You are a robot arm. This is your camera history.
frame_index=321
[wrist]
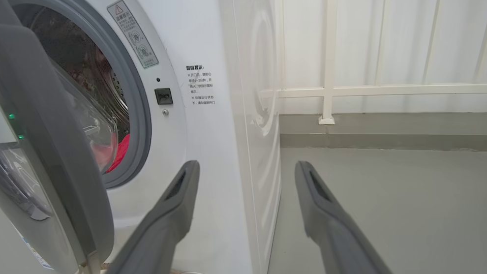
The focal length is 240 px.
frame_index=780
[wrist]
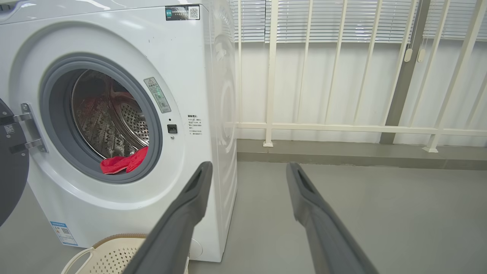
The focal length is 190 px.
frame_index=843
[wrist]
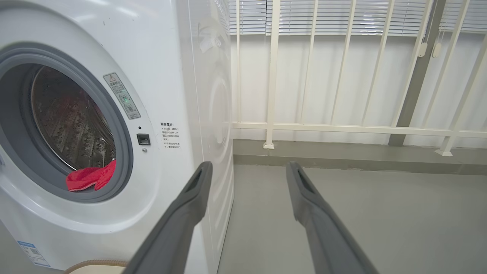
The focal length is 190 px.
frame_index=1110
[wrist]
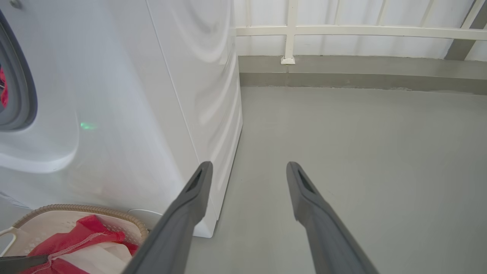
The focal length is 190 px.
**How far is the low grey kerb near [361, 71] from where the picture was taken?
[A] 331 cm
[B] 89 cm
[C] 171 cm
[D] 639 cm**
B

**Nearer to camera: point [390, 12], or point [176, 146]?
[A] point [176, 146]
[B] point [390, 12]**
A

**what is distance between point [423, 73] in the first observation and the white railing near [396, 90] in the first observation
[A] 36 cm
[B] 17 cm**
B

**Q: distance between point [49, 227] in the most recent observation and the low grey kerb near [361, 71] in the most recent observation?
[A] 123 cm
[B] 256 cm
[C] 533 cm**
A

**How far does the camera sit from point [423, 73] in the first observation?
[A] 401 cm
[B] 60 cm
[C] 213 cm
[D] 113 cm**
D

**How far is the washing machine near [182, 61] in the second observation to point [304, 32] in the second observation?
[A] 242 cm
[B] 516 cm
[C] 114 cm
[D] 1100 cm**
C

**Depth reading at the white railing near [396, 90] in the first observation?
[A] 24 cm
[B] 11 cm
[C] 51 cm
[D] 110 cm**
D

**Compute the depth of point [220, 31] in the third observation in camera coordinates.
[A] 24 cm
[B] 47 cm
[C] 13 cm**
B

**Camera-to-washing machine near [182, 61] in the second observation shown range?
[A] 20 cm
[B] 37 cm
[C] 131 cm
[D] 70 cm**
B

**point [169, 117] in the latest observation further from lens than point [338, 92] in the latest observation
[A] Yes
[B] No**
B

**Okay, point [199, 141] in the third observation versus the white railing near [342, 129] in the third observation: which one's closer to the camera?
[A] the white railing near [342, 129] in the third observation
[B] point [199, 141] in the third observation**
B

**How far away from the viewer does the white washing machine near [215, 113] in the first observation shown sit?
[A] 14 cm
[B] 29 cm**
B

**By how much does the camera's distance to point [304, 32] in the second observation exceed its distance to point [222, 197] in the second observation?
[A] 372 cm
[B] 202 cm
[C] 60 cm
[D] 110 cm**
C

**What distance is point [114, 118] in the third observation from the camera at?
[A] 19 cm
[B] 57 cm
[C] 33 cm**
C

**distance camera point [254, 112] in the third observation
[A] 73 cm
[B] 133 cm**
B

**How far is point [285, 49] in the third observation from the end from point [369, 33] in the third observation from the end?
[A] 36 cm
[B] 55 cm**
B

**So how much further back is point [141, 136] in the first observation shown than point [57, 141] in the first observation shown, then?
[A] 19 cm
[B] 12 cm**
A

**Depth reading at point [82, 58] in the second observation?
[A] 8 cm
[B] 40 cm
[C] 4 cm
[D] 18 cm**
B

